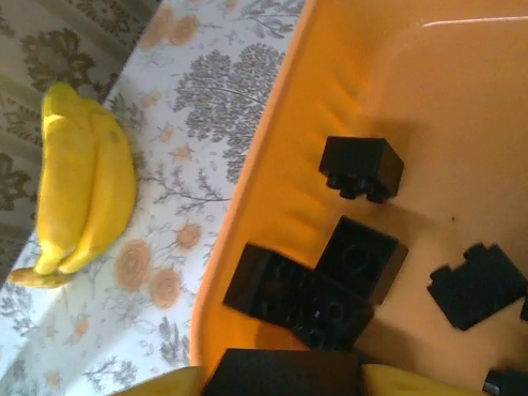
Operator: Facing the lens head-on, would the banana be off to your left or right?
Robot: right
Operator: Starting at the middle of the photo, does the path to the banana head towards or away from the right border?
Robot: away from
